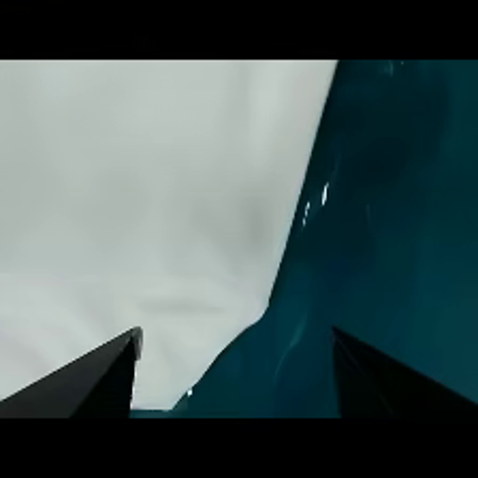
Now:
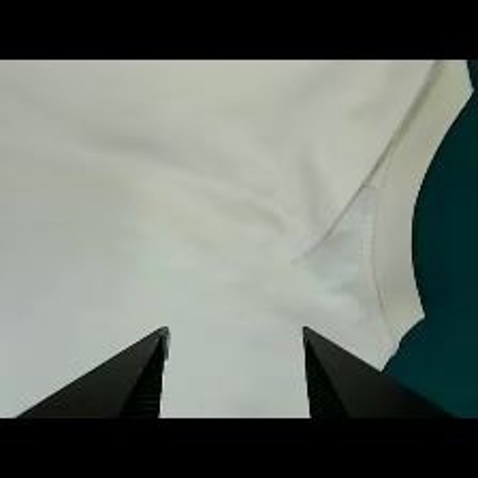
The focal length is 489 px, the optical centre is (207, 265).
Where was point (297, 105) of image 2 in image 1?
out of view
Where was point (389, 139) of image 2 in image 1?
out of view
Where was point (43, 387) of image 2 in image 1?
out of view
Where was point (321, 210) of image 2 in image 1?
out of view
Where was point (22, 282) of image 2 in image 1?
out of view
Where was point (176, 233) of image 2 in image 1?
out of view
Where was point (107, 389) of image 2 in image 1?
on the gripper
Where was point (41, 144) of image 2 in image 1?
out of view
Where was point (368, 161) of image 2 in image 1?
out of view
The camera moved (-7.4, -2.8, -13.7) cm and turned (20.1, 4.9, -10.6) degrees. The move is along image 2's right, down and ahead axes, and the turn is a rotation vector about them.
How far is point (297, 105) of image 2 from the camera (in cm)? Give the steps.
In image 1: out of view, so can't triangulate
Estimated depth ≈ 29.7 cm
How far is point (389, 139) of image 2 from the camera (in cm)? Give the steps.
In image 1: out of view, so can't triangulate
Estimated depth ≈ 29.3 cm
